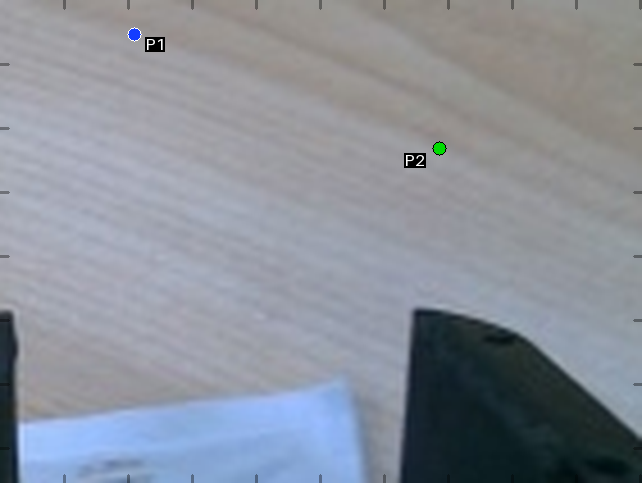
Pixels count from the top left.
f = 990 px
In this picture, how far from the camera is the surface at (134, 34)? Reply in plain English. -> The camera is separated from the surface at (134, 34) by 187 mm.
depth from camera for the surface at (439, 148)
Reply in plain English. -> In this image, the depth of the surface at (439, 148) is roughly 172 mm.
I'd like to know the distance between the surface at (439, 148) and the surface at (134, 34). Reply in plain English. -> Straight-line distance, the surface at (439, 148) to the surface at (134, 34): 61 mm.
